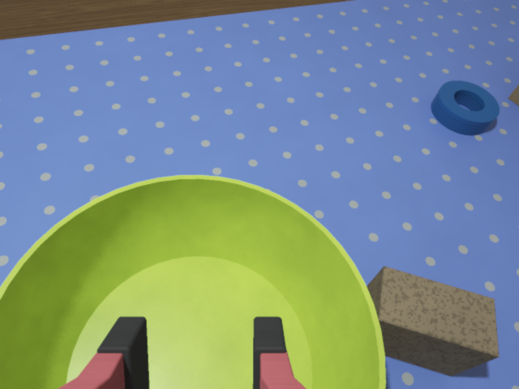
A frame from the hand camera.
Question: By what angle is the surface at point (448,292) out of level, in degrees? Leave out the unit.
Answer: 0

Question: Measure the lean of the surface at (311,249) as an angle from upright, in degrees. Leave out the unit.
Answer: 7

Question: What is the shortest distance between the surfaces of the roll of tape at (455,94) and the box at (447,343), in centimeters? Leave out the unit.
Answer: 20.9

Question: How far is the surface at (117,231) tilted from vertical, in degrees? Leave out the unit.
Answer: 12

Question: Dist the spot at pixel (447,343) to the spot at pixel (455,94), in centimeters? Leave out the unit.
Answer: 29.0

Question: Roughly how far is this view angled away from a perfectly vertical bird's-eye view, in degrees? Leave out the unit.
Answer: 36

